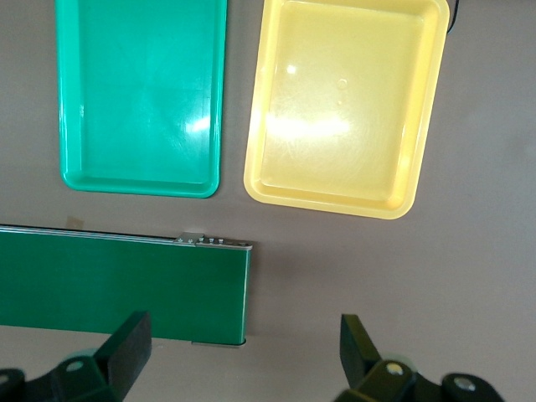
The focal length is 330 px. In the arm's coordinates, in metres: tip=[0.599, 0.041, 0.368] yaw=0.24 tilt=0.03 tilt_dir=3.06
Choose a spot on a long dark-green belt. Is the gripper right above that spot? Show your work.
Long dark-green belt: pixel (117, 285)
Spot straight below the gripper: (268, 215)
Error right in the image ≈ -0.228 m
Error up in the image ≈ -0.094 m
Image right, in the arm's axes = (cos(yaw), sin(yaw)) = (cos(0.24), sin(0.24)) = (0.971, 0.238)
Image up, in the arm's axes = (-sin(yaw), cos(yaw)) = (-0.238, 0.971)
Move = error right × image right + error up × image up = -0.228 × (0.971, 0.238) + (-0.094) × (-0.238, 0.971) = (-0.199, -0.146) m
New position = tip + move = (0.599, 0.041) + (-0.199, -0.146) = (0.400, -0.105) m
Distance to move = √((-0.199)² + (-0.146)²) = 0.247 m
Lined up (within 0.02 m)? 0.247 ≥ 0.02, so no
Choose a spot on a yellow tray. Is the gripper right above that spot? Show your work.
Yellow tray: pixel (342, 100)
Spot straight below the gripper: (268, 215)
Error right in the image ≈ 0.118 m
Error up in the image ≈ 0.181 m
Image right, in the arm's axes = (cos(yaw), sin(yaw)) = (cos(0.24), sin(0.24)) = (0.971, 0.238)
Image up, in the arm's axes = (-sin(yaw), cos(yaw)) = (-0.238, 0.971)
Move = error right × image right + error up × image up = 0.118 × (0.971, 0.238) + 0.181 × (-0.238, 0.971) = (0.071, 0.204) m
New position = tip + move = (0.599, 0.041) + (0.071, 0.204) = (0.670, 0.245) m
Distance to move = √(0.071² + 0.204²) = 0.216 m
Lined up (within 0.02 m)? 0.216 ≥ 0.02, so no
